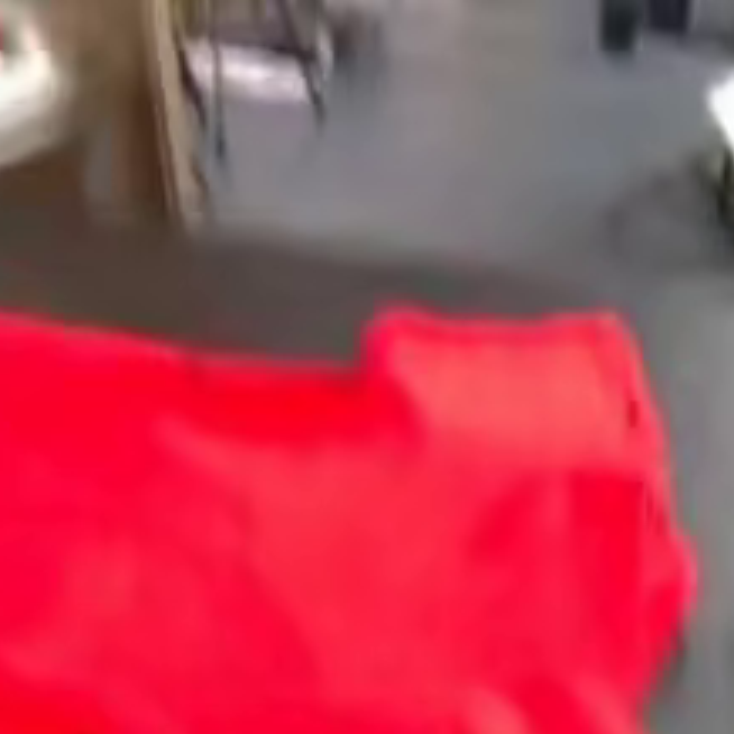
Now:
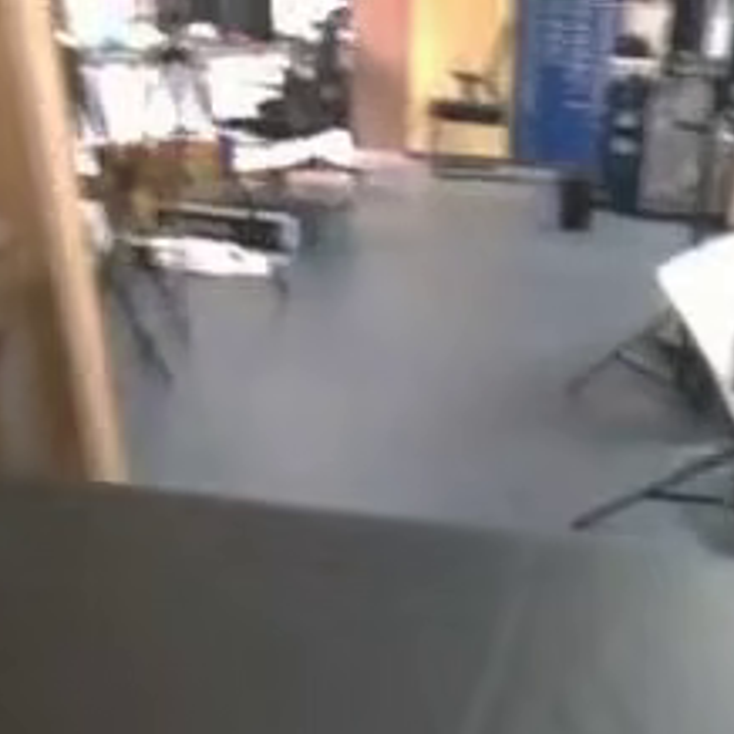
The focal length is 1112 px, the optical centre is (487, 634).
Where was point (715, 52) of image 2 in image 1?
out of view
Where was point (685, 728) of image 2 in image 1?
out of view
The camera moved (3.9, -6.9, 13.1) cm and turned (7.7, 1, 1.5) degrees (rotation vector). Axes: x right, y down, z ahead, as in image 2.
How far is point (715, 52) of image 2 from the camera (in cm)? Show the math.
Match in image 1: out of view, so can't triangulate
Estimated depth ≈ 266.5 cm
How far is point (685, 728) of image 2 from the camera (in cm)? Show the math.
Match in image 1: out of view, so can't triangulate
Estimated depth ≈ 45.1 cm
